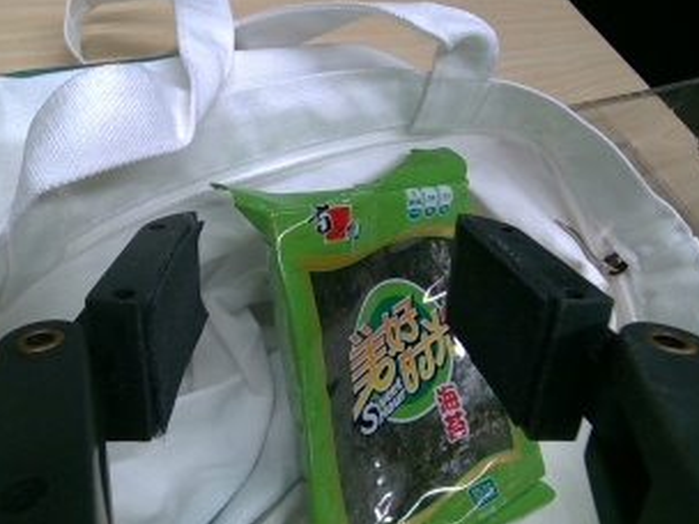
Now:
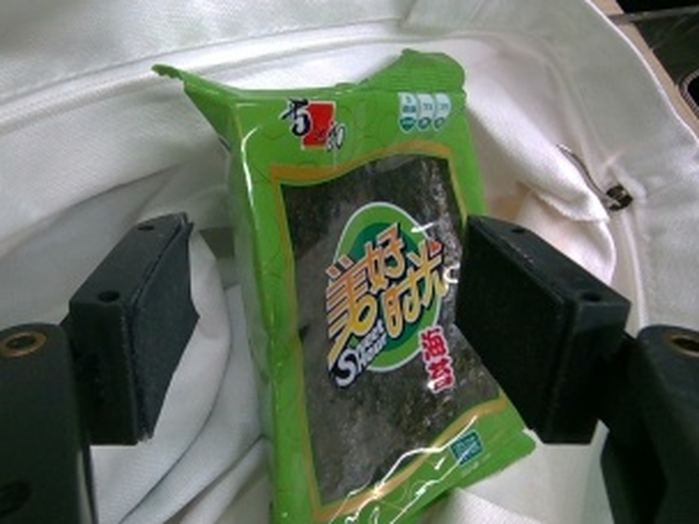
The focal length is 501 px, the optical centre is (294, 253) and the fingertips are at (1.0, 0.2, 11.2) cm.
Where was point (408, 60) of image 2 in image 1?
[414, 159]
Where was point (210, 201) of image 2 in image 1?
[254, 280]
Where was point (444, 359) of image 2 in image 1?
[459, 412]
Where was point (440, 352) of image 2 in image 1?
[454, 406]
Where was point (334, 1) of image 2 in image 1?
[350, 118]
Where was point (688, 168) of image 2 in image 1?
[672, 238]
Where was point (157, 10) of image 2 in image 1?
[213, 141]
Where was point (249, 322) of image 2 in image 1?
[287, 381]
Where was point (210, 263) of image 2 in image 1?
[255, 331]
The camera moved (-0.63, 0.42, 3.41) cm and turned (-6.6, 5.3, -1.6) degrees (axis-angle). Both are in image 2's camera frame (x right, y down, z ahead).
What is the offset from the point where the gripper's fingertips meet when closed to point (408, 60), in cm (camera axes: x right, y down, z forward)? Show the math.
Same point in image 1: (414, 159)
Lens distortion: small
Corrected for the turn = (414, 159) rotated by (6.6, -5.3, 1.6) degrees = (372, 103)
Shift in y = 103 - 60 = 43 px
Pixels from centre = 103 - 253 = -150 px
Depth = (focal length * move down - pixels from centre * move ahead) / shift = (501 * 0.42 - (-150) * 3.41) / 43 = (210.42 - (-511.5)) / 43 = 721.92 / 43 = 16.8 cm
Right of the camera = (x - centre x) * depth / focal length = (408 - 294) * 16.8 / 501 = 3.8 cm
Down from the camera = (y - centre y) * depth / focal length = (60 - 253) * 16.8 / 501 = -6.5 cm
Offset = (right, down, depth) - fingertips = (3.8, -6.5, 16.8) - (1.0, 0.2, 11.2) = (2.8, -6.7, 5.6) cm
Between the fingers? no
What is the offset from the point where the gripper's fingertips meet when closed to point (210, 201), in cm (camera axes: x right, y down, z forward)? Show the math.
Same point in image 1: (254, 280)
Lens distortion: small
Corrected for the turn = (254, 280) rotated by (6.6, -5.3, 1.6) degrees = (207, 220)
Shift in y = 220 - 201 = 19 px
Pixels from centre = 220 - 253 = -33 px
Depth = (focal length * move down - pixels from centre * move ahead) / shift = (501 * 0.42 - (-33) * 3.41) / 19 = (210.42 - (-112.53)) / 19 = 322.95 / 19 = 17.0 cm
Right of the camera = (x - centre x) * depth / focal length = (210 - 294) * 17.0 / 501 = -2.9 cm
Down from the camera = (y - centre y) * depth / focal length = (201 - 253) * 17.0 / 501 = -1.8 cm
Offset = (right, down, depth) - fingertips = (-2.9, -1.8, 17.0) - (1.0, 0.2, 11.2) = (-3.9, -2.0, 5.8) cm
Between the fingers? no
